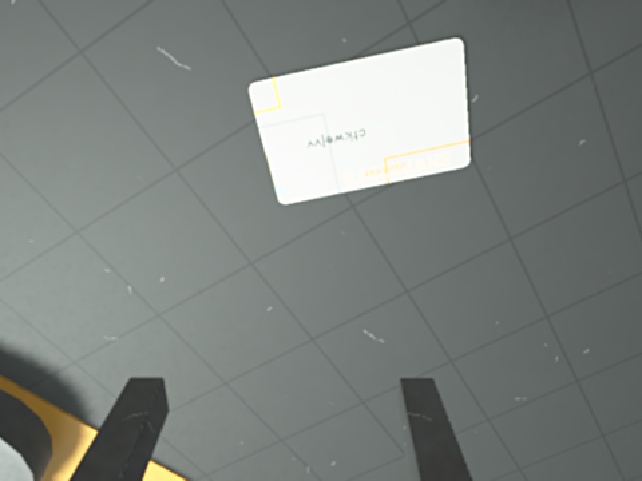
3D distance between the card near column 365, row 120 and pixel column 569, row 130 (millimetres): 89
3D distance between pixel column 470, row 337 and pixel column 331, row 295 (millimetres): 81
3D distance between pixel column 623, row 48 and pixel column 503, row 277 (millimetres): 112
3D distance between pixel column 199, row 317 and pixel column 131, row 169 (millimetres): 82
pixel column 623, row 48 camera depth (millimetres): 199
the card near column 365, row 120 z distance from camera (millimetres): 207
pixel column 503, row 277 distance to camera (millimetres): 250
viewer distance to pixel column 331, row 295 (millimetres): 250
